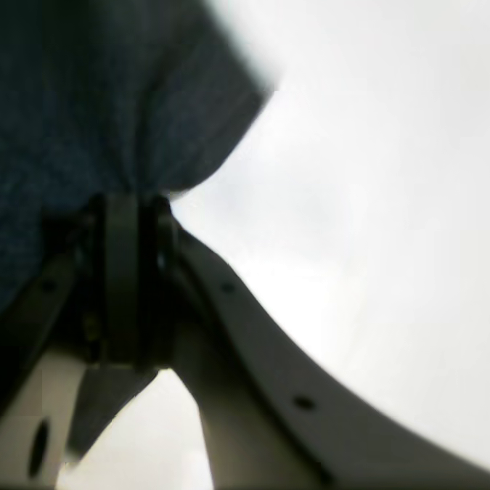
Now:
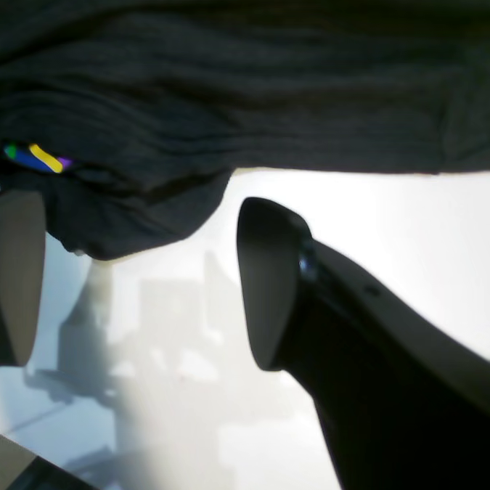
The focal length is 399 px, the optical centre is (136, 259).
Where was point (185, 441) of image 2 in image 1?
out of view
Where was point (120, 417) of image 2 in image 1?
out of view
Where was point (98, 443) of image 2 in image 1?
out of view
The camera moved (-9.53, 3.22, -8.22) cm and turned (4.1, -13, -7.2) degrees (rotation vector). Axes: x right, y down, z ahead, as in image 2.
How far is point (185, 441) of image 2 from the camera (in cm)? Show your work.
Same point in image 1: out of view, so can't triangulate
Estimated depth ≈ 26.0 cm
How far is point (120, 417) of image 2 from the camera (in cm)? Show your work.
Same point in image 1: out of view, so can't triangulate
Estimated depth ≈ 27.1 cm
